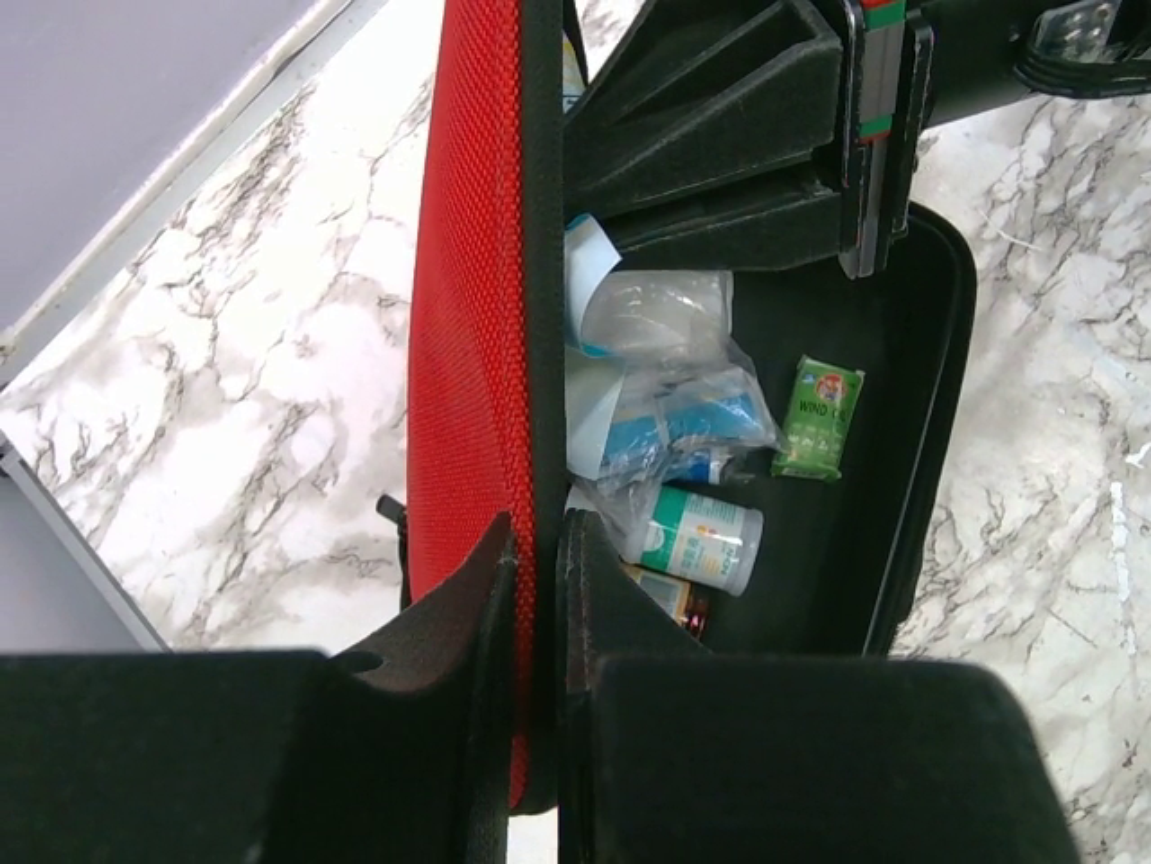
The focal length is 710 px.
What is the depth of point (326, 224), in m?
0.455
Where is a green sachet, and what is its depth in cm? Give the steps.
Pixel: (824, 395)
Endpoints: (804, 476), (834, 365)
Span in pixels = √((834 − 804)² + (476 − 365)²) = 115 px
Actual span ≈ 6.0 cm
Depth = focal length × actual span ÷ span in pixels = 710 × 6.0 ÷ 115 = 37.0 cm
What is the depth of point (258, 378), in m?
0.449
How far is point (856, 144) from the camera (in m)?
0.151
